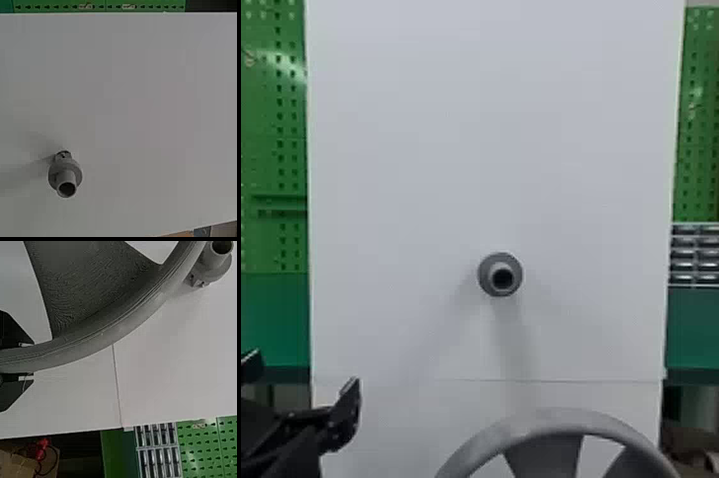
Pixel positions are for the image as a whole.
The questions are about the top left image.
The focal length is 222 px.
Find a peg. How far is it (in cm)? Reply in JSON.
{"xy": [66, 178], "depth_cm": 41.0}
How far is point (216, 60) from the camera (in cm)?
51.3
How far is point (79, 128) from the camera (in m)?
0.496
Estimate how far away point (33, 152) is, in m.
0.491
